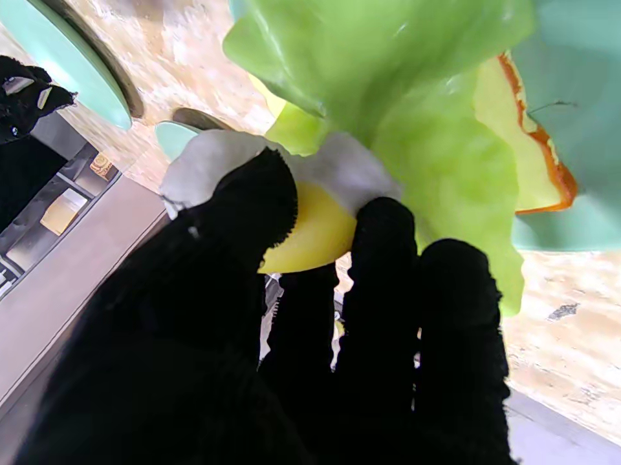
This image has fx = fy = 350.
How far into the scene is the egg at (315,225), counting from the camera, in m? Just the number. 0.113
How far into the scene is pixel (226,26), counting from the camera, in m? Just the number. 0.190
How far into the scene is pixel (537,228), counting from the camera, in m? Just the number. 0.159
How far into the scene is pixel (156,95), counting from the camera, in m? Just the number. 0.321
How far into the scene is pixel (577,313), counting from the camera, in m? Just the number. 0.226
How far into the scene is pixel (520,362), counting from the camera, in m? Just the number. 0.337
